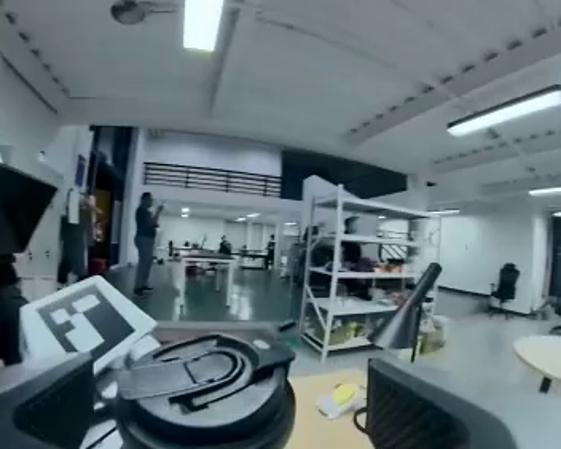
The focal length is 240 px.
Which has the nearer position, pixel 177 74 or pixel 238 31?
pixel 238 31

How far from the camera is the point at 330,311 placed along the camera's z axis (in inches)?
94.47

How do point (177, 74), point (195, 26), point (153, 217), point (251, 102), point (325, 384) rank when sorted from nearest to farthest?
point (325, 384)
point (195, 26)
point (177, 74)
point (251, 102)
point (153, 217)

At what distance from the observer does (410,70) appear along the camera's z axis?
6.080 feet

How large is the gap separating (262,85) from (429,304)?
3450 millimetres

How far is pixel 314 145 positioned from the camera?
3.104m

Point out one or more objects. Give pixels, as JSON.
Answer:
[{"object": "black lid", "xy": [190, 390]}]

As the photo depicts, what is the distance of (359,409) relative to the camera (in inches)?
25.92

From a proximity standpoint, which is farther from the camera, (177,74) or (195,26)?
(177,74)

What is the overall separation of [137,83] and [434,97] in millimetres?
2785

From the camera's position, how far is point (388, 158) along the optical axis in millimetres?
3524

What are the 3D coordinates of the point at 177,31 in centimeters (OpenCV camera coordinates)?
(-66.9, -144.0, 141.2)

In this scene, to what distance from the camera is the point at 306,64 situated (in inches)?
75.16

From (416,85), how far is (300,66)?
1.095 meters

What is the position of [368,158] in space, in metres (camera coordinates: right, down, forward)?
(1.273, -0.944, 3.437)

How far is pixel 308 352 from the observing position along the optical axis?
98.70 inches

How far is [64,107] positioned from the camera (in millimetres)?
1963

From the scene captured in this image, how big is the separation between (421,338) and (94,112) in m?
4.745
